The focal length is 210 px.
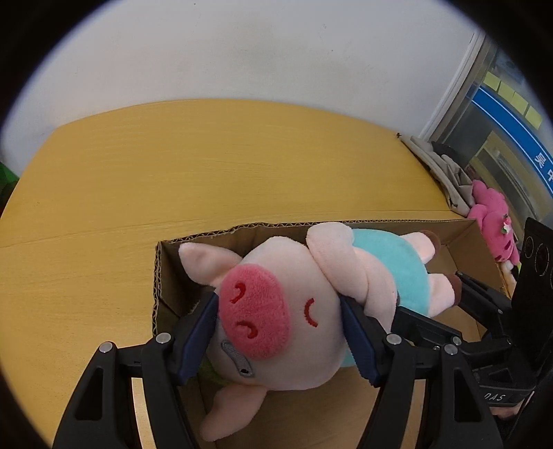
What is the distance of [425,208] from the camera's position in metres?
0.36

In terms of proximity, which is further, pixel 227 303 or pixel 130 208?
pixel 130 208

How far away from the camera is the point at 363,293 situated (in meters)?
0.10

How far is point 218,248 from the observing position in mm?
111

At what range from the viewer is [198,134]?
0.32 metres

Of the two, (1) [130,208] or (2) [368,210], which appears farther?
(2) [368,210]

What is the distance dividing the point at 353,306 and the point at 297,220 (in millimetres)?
172

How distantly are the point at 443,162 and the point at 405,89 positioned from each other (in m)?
0.27

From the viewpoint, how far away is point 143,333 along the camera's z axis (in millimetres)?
143

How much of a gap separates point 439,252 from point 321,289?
0.32 m

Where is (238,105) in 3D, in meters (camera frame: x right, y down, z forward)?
(-0.091, -0.313, 0.417)

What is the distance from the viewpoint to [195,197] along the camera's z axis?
237 mm

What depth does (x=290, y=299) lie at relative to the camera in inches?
3.56

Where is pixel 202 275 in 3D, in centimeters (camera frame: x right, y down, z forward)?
(-4.0, 1.9, 10.6)

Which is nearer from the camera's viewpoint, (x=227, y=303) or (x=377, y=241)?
(x=227, y=303)

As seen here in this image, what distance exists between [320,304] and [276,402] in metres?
0.11

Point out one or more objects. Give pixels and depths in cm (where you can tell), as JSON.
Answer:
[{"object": "open cardboard box", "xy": [193, 241], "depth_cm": 10.8}, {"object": "magenta plush toy", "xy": [494, 224]}, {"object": "yellow wooden table", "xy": [172, 166], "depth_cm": 25.9}, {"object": "plush pig", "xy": [286, 303], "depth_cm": 8.8}]

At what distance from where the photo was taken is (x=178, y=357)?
0.202 feet
